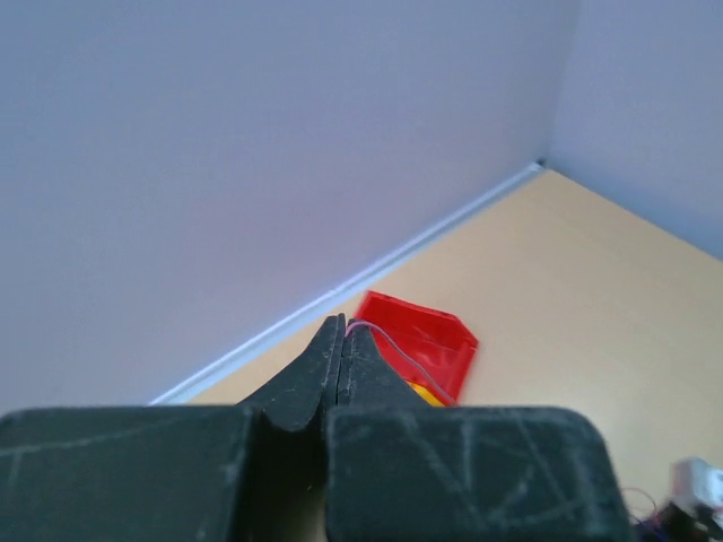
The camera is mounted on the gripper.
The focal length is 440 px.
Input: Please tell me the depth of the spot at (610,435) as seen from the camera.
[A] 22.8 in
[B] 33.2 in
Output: [A]
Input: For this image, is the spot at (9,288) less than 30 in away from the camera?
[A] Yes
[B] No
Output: [A]
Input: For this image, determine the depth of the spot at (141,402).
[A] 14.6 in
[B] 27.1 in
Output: [B]
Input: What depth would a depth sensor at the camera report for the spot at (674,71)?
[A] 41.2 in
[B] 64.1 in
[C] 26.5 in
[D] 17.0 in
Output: [C]
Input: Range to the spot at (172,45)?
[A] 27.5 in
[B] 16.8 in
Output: [B]
